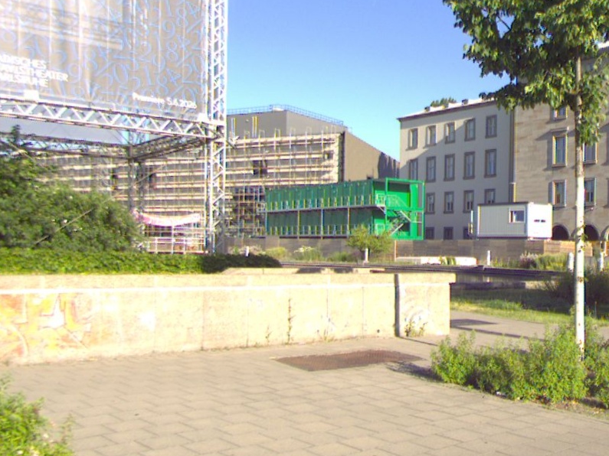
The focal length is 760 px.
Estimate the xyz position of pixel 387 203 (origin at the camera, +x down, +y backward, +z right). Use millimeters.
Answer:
(-2297, -74433, 8278)

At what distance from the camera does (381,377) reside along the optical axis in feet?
25.7

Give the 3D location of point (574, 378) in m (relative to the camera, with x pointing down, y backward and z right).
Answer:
(1.38, -6.88, 2.57)

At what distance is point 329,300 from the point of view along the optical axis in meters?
10.8

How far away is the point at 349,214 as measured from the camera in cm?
7977

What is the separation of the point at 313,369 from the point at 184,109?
32.0ft

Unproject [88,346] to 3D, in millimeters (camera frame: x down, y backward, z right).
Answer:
(1298, -9102, -2369)

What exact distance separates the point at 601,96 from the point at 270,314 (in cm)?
503

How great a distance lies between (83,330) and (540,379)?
514cm

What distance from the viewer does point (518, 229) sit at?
61.2 meters

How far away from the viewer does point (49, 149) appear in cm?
1756

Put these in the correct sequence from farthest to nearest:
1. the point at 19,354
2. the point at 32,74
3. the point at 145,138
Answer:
the point at 145,138, the point at 32,74, the point at 19,354

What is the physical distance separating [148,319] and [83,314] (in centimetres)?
73

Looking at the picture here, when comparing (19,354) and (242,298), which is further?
(242,298)

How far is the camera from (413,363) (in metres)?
8.81

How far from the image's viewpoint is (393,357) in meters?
9.15

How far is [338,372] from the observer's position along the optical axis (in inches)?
317

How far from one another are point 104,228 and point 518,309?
349 inches

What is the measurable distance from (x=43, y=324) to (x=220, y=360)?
75.1 inches

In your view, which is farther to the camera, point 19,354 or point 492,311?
point 492,311

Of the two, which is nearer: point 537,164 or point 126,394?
point 126,394

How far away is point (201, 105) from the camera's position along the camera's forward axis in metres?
17.0

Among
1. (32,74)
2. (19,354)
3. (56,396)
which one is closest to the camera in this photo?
(56,396)
